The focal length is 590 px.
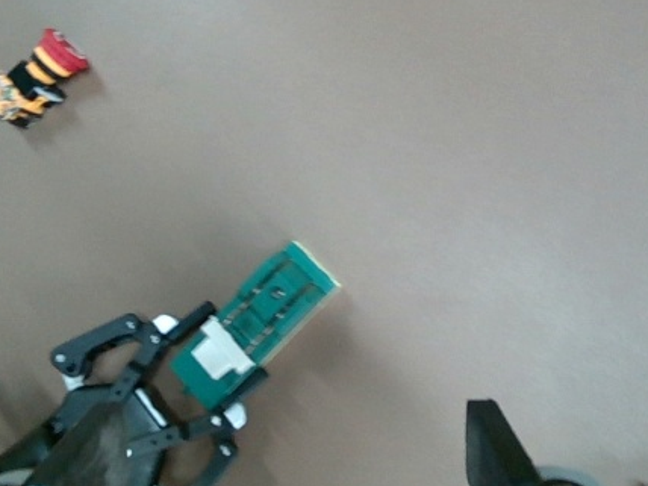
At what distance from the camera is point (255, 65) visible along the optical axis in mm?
441

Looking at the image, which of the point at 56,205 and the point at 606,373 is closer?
the point at 606,373

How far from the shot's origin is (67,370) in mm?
383

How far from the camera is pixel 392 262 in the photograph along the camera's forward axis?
16.30 inches

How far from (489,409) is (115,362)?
0.351m

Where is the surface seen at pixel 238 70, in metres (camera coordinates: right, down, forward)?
(-0.066, -0.132, 0.442)

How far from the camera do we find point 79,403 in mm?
376

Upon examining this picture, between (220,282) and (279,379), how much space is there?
0.266 ft

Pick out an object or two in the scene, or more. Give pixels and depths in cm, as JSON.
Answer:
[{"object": "switch", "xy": [270, 318], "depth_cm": 37.6}]

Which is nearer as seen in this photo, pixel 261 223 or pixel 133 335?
pixel 133 335

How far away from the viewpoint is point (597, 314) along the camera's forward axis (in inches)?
15.46

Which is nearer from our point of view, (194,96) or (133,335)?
(133,335)

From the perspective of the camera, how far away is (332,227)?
0.422 m

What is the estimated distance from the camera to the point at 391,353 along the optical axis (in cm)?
40.9

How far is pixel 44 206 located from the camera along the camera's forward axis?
45.5cm

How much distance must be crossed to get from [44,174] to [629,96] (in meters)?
0.440

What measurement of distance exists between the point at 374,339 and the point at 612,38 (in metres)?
0.273

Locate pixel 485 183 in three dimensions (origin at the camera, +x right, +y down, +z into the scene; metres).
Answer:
(0.113, -0.042, 0.409)
